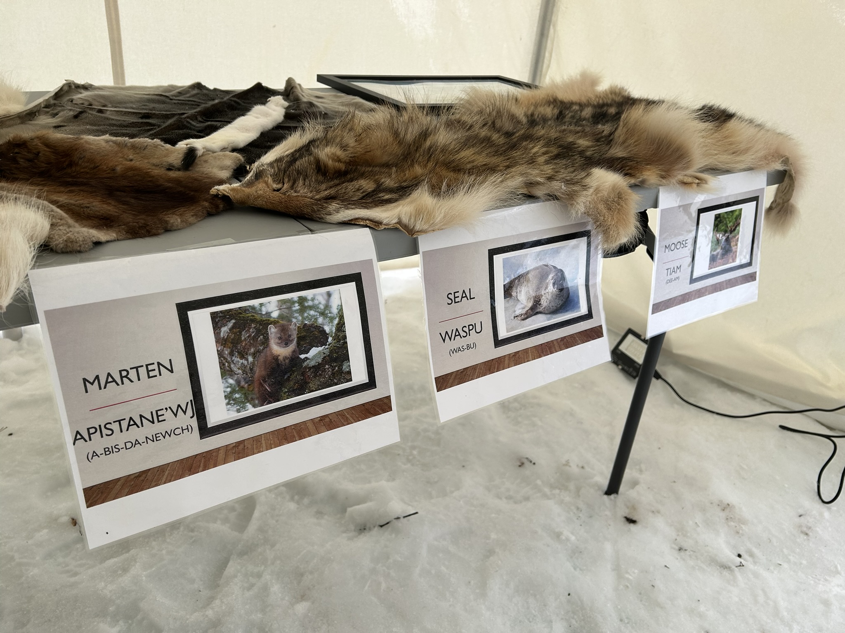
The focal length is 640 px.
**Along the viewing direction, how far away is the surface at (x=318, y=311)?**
59 cm.

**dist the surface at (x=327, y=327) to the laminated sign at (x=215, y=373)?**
11 cm.

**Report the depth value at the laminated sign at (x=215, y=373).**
55 cm.

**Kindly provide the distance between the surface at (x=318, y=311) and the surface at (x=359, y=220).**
10 cm.

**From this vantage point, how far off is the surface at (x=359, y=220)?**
61 cm.

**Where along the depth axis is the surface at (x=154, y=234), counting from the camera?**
57 cm.

